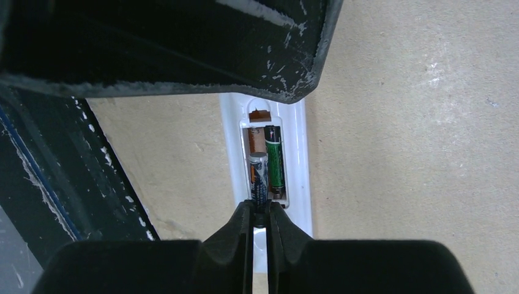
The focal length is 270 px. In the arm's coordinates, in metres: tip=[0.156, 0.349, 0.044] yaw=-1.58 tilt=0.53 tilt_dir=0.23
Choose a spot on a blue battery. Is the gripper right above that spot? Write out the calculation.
Blue battery: at (258, 174)
Where the gripper would land: (268, 175)
Gap right in the image ≈ 0.000 m
Gap up in the image ≈ 0.016 m
Image right, in the arm's axes = (cos(yaw), sin(yaw)) = (cos(-1.58), sin(-1.58)) = (-0.009, -1.000)
Image up, in the arm's axes = (-sin(yaw), cos(yaw)) = (1.000, -0.009)
Move = gap right * image right + gap up * image up = 0.000 * (-0.009, -1.000) + 0.016 * (1.000, -0.009) = (0.016, 0.000) m
Target = tip + move = (0.156, 0.349) + (0.016, 0.000) = (0.172, 0.349) m
Length of the move = sqrt(0.016^2 + 0.000^2) = 0.016 m
Lined up (within 0.02 m)? 0.016 < 0.02, so yes
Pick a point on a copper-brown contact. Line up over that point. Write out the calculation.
Copper-brown contact: at (257, 140)
Where the gripper would land: (268, 175)
Gap right in the image ≈ -0.003 m
Gap up in the image ≈ 0.030 m
Image right, in the arm's axes = (cos(yaw), sin(yaw)) = (cos(-1.58), sin(-1.58)) = (-0.009, -1.000)
Image up, in the arm's axes = (-sin(yaw), cos(yaw)) = (1.000, -0.009)
Move = gap right * image right + gap up * image up = -0.003 * (-0.009, -1.000) + 0.030 * (1.000, -0.009) = (0.030, 0.003) m
Target = tip + move = (0.156, 0.349) + (0.030, 0.003) = (0.186, 0.352) m
Length of the move = sqrt(0.030^2 + 0.003^2) = 0.030 m
Lined up already (within 0.02 m)? 0.030 >= 0.02, so no
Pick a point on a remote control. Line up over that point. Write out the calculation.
Remote control: at (300, 159)
Where the gripper would land: (268, 175)
Gap right in the image ≈ 0.021 m
Gap up in the image ≈ 0.018 m
Image right, in the arm's axes = (cos(yaw), sin(yaw)) = (cos(-1.58), sin(-1.58)) = (-0.009, -1.000)
Image up, in the arm's axes = (-sin(yaw), cos(yaw)) = (1.000, -0.009)
Move = gap right * image right + gap up * image up = 0.021 * (-0.009, -1.000) + 0.018 * (1.000, -0.009) = (0.018, -0.021) m
Target = tip + move = (0.156, 0.349) + (0.018, -0.021) = (0.174, 0.328) m
Length of the move = sqrt(0.018^2 + (-0.021)^2) = 0.028 m
Lined up already (within 0.02 m)? 0.028 >= 0.02, so no
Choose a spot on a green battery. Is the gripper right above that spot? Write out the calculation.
Green battery: at (275, 164)
Where the gripper would land: (268, 175)
Gap right in the image ≈ 0.007 m
Gap up in the image ≈ 0.015 m
Image right, in the arm's axes = (cos(yaw), sin(yaw)) = (cos(-1.58), sin(-1.58)) = (-0.009, -1.000)
Image up, in the arm's axes = (-sin(yaw), cos(yaw)) = (1.000, -0.009)
Move = gap right * image right + gap up * image up = 0.007 * (-0.009, -1.000) + 0.015 * (1.000, -0.009) = (0.015, -0.007) m
Target = tip + move = (0.156, 0.349) + (0.015, -0.007) = (0.171, 0.342) m
Length of the move = sqrt(0.015^2 + (-0.007)^2) = 0.017 m
Lined up (within 0.02 m)? 0.017 < 0.02, so yes
